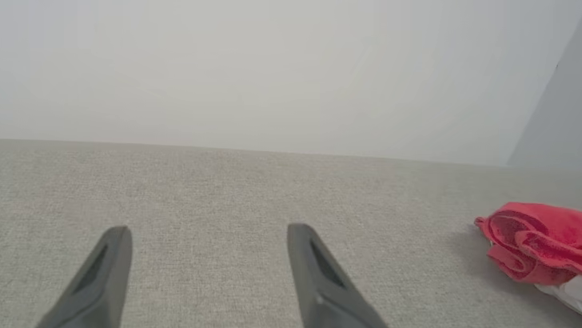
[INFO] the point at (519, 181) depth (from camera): 53 cm
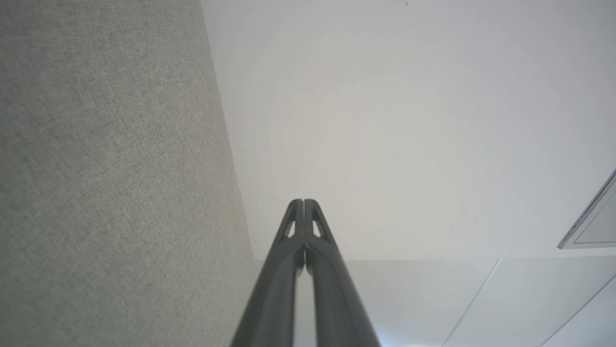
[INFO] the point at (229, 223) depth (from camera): 42 cm
